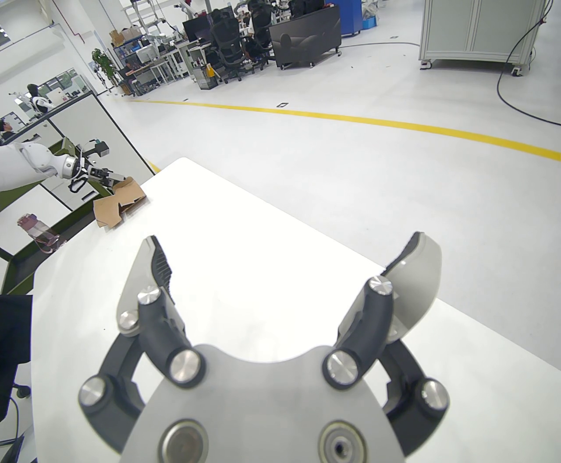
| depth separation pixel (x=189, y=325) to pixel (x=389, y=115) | 54.2 in |
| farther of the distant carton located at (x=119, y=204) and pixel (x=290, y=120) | pixel (x=290, y=120) |
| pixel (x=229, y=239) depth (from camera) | 17.0 in |
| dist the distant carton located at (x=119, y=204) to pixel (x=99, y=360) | 16.5 in |
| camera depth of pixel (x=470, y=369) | 7.9 in |
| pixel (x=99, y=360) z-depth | 13.3 in |
